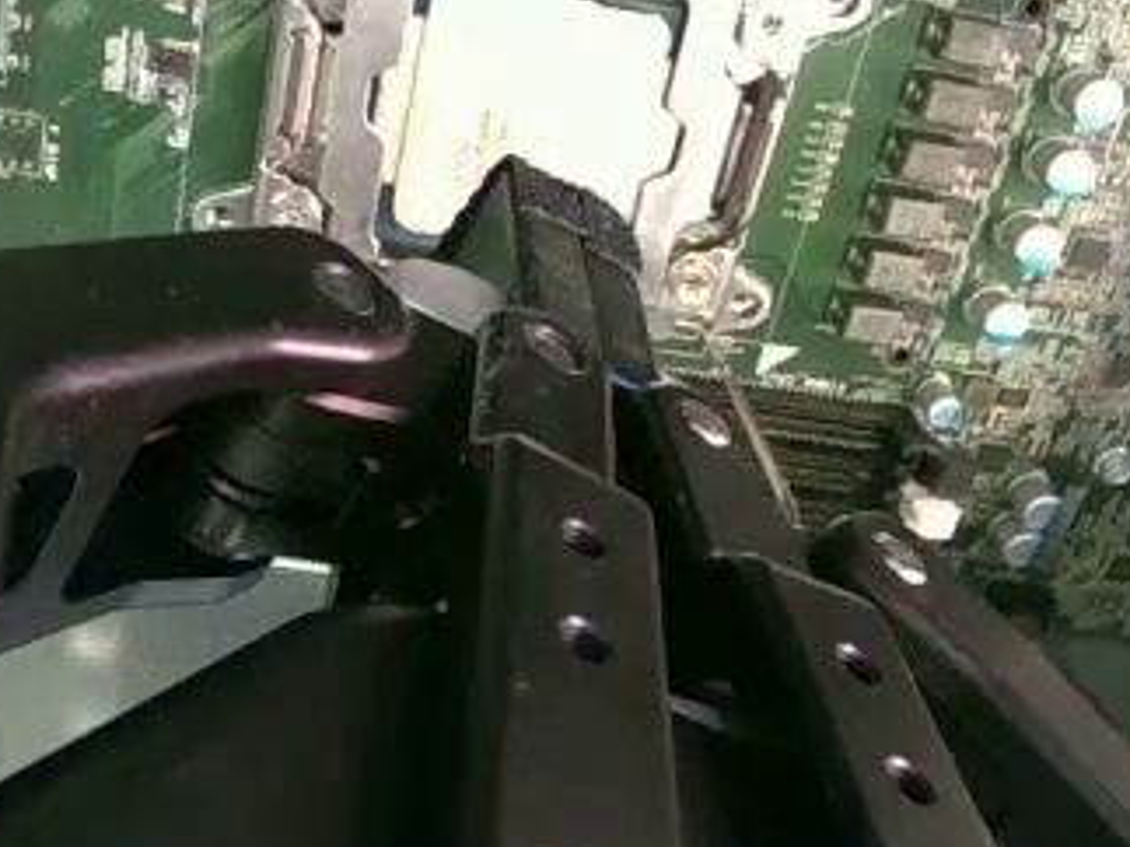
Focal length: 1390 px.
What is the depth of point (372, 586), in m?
0.11
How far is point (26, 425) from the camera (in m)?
0.09
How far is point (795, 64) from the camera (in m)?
0.23
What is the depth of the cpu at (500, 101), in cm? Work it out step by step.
Actual size ≈ 4.6 cm
Opposite edges: (378, 110), (664, 89)
Apparent size = √((664 − 378)² + (110 − 89)²) = 287 px
Depth = focal length × actual size / apparent size = 1390 × 4.6 / 287 = 22.3 cm
